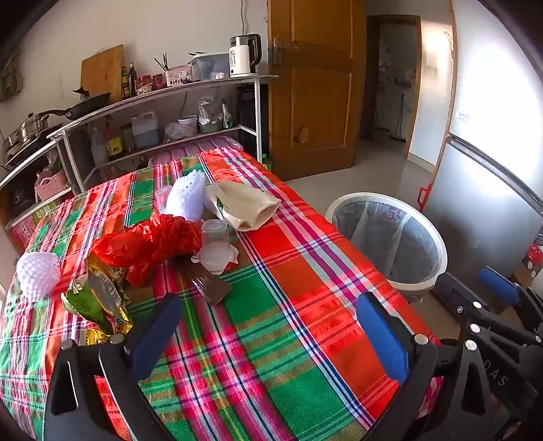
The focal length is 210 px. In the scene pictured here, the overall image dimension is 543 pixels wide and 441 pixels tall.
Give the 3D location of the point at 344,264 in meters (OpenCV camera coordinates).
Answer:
(0.081, 0.033, 0.210)

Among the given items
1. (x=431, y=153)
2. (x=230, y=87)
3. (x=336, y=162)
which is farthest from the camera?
(x=431, y=153)

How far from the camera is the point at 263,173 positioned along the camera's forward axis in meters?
0.372

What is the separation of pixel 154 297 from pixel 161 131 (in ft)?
4.039

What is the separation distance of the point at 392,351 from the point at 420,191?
1.284m

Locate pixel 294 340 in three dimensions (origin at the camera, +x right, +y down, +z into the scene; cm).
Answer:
(2.1, 8.6, 15.2)

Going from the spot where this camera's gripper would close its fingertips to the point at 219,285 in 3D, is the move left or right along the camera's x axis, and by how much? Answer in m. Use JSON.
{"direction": "left", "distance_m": 0.045}

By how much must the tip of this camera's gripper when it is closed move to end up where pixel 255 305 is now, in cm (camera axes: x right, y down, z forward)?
(-1.1, 2.9, 4.6)

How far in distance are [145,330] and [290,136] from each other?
1.353 metres

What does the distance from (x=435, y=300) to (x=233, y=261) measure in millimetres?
938

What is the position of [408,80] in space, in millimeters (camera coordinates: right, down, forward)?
(2310, -2519, 2152)

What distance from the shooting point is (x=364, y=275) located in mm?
197

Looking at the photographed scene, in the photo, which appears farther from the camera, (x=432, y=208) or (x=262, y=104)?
(x=262, y=104)

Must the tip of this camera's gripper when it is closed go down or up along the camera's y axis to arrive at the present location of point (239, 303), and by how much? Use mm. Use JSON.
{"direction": "down", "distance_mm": 28}

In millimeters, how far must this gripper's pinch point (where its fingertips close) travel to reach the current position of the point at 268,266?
81

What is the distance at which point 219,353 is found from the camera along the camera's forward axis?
14.2 cm

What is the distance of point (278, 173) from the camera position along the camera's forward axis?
136.2cm

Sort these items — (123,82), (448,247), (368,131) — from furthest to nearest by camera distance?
1. (368,131)
2. (123,82)
3. (448,247)

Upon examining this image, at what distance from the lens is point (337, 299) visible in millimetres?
178

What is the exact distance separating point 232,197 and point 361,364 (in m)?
0.235

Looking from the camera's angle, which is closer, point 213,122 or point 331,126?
point 213,122

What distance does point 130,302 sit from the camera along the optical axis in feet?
0.559

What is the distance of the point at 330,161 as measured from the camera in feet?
4.910

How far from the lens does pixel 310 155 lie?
138.4 cm

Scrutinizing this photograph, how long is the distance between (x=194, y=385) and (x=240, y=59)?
1.106 m

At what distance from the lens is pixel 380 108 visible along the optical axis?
7.888 ft

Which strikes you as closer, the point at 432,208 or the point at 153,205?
the point at 153,205
